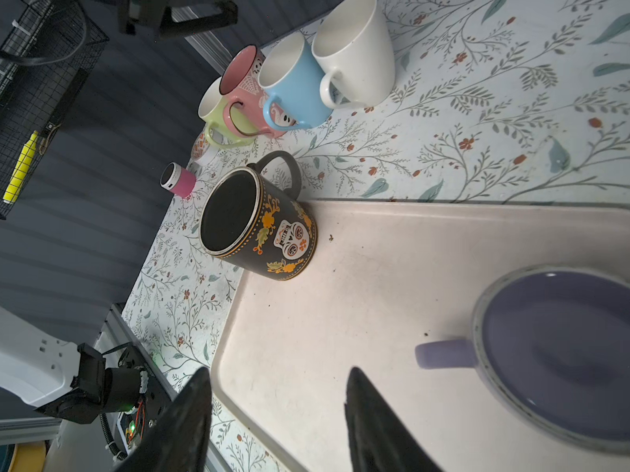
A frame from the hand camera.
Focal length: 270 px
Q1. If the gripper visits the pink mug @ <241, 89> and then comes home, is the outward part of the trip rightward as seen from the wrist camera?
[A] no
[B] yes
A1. A

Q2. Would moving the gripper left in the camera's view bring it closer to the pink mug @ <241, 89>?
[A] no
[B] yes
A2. B

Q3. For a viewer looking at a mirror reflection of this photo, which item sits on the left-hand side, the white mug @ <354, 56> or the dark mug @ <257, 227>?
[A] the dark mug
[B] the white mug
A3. B

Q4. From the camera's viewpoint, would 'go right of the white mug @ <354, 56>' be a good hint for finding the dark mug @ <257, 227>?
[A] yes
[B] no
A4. B

